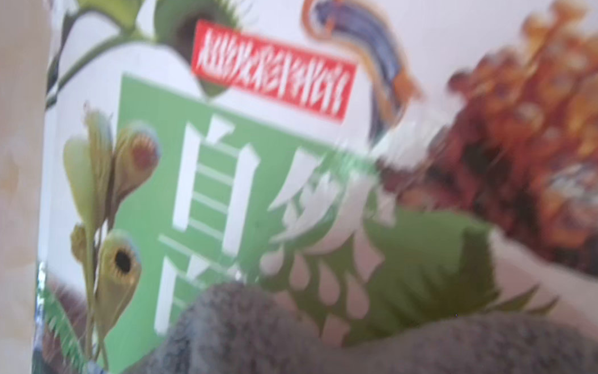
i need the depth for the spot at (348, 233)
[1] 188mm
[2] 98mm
2
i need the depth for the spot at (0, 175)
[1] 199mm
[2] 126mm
1
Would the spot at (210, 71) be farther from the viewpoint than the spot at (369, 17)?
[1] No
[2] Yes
2
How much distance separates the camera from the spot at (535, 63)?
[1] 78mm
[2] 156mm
1
